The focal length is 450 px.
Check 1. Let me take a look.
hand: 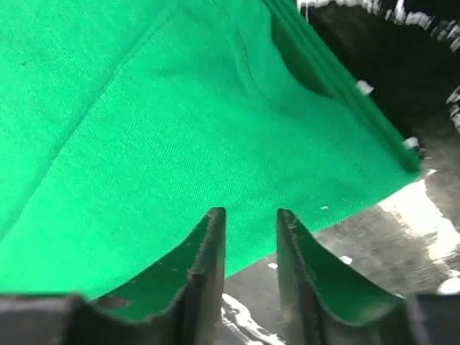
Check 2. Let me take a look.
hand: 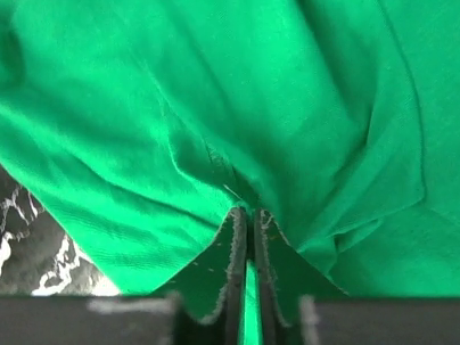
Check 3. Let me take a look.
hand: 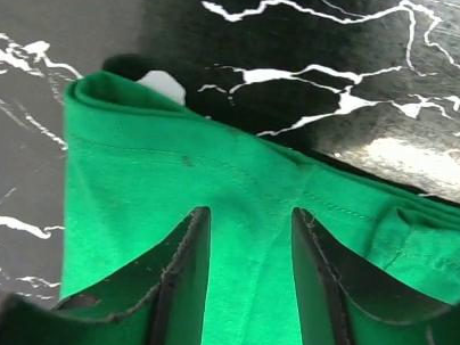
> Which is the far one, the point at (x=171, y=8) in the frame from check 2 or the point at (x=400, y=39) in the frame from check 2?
The point at (x=171, y=8) in the frame from check 2
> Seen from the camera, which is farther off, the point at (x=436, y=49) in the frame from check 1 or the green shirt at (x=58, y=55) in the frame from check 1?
The green shirt at (x=58, y=55) in the frame from check 1
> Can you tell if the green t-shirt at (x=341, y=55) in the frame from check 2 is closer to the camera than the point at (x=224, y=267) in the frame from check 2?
No
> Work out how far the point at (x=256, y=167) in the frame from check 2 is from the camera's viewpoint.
16.5 cm
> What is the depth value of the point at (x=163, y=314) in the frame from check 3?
7.8 cm
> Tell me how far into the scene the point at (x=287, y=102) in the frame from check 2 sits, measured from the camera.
16.1 cm
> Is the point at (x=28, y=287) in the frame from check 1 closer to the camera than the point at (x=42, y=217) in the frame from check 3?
No
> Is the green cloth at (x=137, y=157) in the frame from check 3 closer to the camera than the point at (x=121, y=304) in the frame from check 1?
No
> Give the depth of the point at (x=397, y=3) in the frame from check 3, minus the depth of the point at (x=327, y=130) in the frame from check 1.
-3.7 cm
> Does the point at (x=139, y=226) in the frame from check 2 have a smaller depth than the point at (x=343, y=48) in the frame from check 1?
No
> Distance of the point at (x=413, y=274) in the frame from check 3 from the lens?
17.0 cm
